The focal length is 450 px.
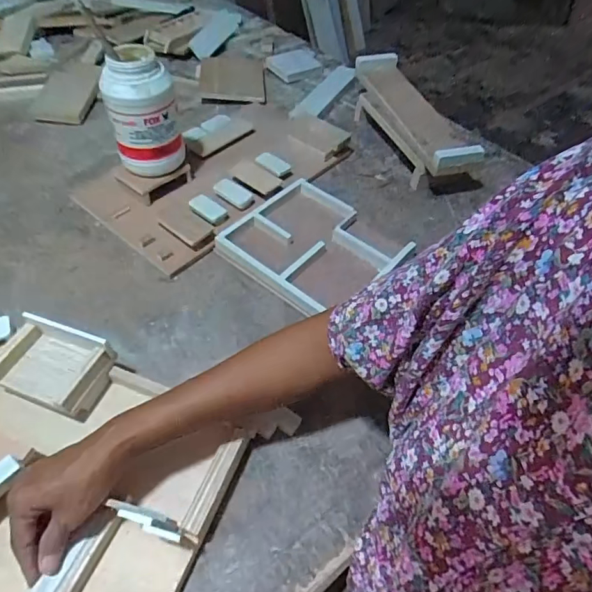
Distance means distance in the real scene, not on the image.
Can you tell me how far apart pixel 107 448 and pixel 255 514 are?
0.543 feet

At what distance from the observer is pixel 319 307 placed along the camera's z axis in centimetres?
59.4

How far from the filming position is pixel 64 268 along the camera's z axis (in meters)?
0.634

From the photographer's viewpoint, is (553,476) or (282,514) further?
(282,514)

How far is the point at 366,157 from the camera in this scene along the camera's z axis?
2.771ft

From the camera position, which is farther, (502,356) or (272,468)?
(272,468)

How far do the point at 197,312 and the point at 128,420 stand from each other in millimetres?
235

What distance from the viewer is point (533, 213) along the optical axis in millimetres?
259

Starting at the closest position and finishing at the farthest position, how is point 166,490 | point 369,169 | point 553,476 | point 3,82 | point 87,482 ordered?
point 553,476
point 87,482
point 166,490
point 369,169
point 3,82

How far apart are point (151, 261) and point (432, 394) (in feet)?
1.498

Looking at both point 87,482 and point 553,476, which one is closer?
point 553,476

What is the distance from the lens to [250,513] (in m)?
0.442

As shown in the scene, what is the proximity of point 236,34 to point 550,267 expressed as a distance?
3.848 feet

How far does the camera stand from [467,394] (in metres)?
0.284

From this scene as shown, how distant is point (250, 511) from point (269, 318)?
23.8 centimetres

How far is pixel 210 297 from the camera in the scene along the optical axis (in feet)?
2.013

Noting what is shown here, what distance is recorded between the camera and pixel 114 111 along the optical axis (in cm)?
63.1

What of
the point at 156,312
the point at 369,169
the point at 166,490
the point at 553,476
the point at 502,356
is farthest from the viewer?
the point at 369,169

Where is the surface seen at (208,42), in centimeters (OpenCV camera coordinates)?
(-21.6, -62.2, 109.9)

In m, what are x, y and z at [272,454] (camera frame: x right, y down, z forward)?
(-0.026, 0.170, 0.480)

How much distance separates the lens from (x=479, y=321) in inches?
11.64

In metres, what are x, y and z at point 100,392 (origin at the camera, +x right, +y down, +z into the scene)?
(-0.210, 0.103, 0.481)

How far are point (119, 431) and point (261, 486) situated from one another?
0.535 ft
